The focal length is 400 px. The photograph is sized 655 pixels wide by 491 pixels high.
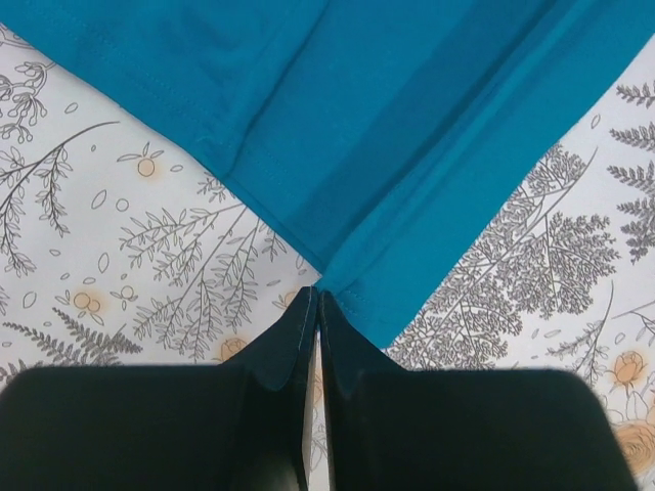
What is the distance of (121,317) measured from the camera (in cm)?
20.8

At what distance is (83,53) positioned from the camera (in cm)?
17.5

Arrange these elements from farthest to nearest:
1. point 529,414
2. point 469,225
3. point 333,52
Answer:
1. point 469,225
2. point 333,52
3. point 529,414

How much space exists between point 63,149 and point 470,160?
0.191 metres

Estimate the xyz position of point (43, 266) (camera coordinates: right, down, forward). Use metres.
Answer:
(-0.139, 0.009, 0.201)

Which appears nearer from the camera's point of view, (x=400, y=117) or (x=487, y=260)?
(x=400, y=117)

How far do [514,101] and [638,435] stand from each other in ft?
0.696

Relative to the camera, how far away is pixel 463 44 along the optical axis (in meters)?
0.175

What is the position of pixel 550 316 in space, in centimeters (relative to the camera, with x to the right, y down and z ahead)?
(12.5, 3.7, 21.6)

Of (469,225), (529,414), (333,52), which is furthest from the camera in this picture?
(469,225)

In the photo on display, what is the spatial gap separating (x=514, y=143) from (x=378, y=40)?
0.079 meters

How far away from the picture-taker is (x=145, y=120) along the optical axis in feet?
0.601

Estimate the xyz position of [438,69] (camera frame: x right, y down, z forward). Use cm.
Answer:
(5.3, -8.0, 17.7)

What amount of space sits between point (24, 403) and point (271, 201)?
165 mm

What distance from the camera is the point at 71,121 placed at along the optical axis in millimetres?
185

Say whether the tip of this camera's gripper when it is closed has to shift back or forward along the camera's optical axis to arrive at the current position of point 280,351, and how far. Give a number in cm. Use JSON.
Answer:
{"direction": "back", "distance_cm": 6.3}

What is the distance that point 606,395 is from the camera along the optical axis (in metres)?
0.229

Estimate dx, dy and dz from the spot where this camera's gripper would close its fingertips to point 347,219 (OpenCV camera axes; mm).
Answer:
(15, -32, 44)

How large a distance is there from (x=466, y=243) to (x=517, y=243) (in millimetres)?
28

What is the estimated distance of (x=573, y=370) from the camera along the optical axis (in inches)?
8.86

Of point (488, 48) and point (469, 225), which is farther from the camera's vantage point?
point (469, 225)

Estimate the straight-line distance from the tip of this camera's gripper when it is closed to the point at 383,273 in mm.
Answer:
57

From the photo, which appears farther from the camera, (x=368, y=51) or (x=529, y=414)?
(x=368, y=51)

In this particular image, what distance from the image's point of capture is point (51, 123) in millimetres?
185

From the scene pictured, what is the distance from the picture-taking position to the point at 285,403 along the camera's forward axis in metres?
0.044

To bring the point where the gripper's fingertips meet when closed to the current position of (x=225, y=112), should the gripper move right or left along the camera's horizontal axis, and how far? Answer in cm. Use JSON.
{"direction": "left", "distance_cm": 4.0}
